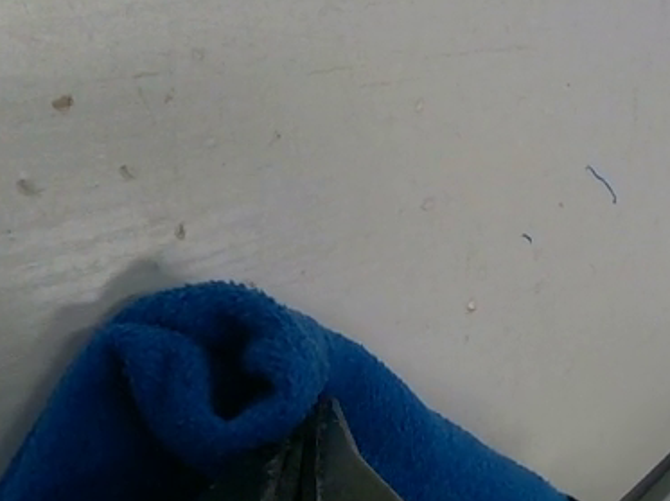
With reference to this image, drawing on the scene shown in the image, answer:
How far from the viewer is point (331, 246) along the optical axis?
6.43 inches

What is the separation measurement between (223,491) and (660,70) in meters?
0.229

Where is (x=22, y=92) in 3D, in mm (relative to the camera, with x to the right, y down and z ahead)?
(-51, -26, 117)

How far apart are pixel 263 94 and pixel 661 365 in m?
0.221

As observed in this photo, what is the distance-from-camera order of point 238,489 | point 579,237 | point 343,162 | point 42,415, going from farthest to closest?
point 579,237
point 343,162
point 42,415
point 238,489

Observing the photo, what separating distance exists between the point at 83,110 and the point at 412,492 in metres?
0.104

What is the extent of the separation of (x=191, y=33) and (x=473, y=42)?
8.3cm

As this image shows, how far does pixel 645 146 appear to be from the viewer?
0.253 meters

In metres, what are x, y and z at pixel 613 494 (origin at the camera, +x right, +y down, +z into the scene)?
(0.113, 0.099, 0.274)

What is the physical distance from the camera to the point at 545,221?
0.218 meters

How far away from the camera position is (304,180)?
0.156 metres

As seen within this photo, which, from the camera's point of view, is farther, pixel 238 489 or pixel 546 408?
pixel 546 408

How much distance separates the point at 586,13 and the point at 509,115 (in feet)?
0.160

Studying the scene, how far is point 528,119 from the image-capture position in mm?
206

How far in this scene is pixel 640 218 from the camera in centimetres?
25.8

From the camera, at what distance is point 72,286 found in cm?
12.6

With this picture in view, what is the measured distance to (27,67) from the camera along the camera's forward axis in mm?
118

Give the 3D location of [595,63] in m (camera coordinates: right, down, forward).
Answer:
(0.084, -0.060, 0.226)

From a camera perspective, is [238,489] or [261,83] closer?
[238,489]

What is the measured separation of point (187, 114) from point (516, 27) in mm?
106

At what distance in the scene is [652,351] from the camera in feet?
0.917

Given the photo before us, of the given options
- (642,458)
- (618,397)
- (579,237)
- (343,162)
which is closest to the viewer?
(343,162)

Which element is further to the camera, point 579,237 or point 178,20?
point 579,237
